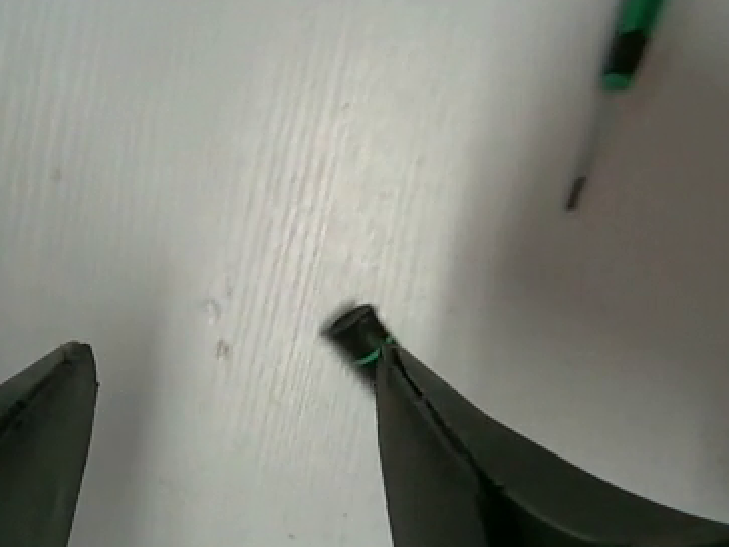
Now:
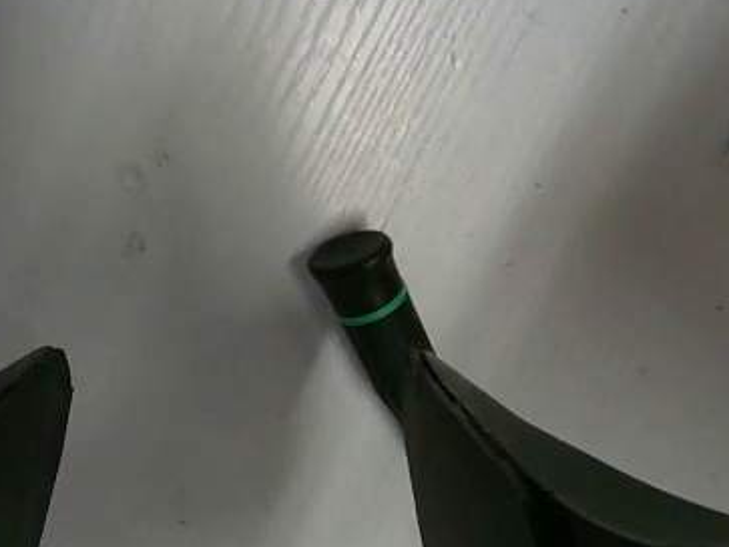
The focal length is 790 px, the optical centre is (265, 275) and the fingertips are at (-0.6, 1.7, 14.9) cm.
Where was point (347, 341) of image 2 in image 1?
[361, 375]
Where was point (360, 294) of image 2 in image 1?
[362, 341]
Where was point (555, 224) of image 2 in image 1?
[473, 278]
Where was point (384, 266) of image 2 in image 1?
[373, 321]
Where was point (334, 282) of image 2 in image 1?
[346, 339]
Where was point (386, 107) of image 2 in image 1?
[351, 232]
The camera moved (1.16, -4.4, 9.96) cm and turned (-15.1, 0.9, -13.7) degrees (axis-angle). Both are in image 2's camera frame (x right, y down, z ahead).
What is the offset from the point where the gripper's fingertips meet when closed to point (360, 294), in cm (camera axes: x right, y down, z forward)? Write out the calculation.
Same point in image 1: (362, 341)
Lens distortion: small
Corrected for the turn = (362, 341) rotated by (15.1, -0.9, 13.7) degrees = (357, 153)
Parallax in y = 153 - 294 = -141 px
Pixels from centre = 153 - 275 = -122 px
Depth = (focal length * move down - pixels from centre * move ahead) / parallax = (790 * (-4.4) - (-122) * 9.96) / (-141) = (-3476 - (-1215.12)) / (-141) = -2260.88 / (-141) = 16.0 cm
Right of the camera = (x - centre x) * depth / focal length = (360 - 265) * 16.0 / 790 = 1.9 cm
Down from the camera = (y - centre y) * depth / focal length = (294 - 275) * 16.0 / 790 = 0.4 cm
From the fingertips = (right, down, depth) - fingertips = (1.9, 0.4, 16.0) - (-0.6, 1.7, 14.9) = (2.5, -1.3, 1.1) cm
Would the fingertips close on that exact spot? no
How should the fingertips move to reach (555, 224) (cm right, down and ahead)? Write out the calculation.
Same point in image 1: (473, 278)
Lens distortion: small
Corrected for the turn = (473, 278) rotated by (15.1, -0.9, 13.7) degrees = (484, 117)
Parallax in y = 117 - 224 = -107 px
Pixels from centre = 117 - 275 = -158 px
Depth = (focal length * move down - pixels from centre * move ahead) / parallax = (790 * (-4.4) - (-158) * 9.96) / (-107) = (-3476 - (-1573.68)) / (-107) = -1902.32 / (-107) = 17.8 cm
Right of the camera = (x - centre x) * depth / focal length = (555 - 265) * 17.8 / 790 = 6.5 cm
Down from the camera = (y - centre y) * depth / focal length = (224 - 275) * 17.8 / 790 = -1.1 cm
From the fingertips = (right, down, depth) - fingertips = (6.5, -1.1, 17.8) - (-0.6, 1.7, 14.9) = (7.1, -2.8, 2.9) cm
Would the fingertips close on that exact spot? no
